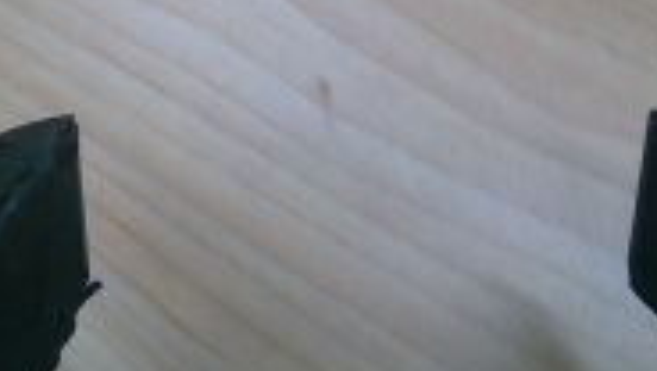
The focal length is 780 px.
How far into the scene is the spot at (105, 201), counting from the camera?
13.1cm
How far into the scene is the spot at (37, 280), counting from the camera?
8.0cm
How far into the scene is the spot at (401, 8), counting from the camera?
14.8cm
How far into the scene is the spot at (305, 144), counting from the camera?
13.5cm
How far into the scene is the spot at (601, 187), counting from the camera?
13.3cm
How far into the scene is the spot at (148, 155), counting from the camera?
13.4cm
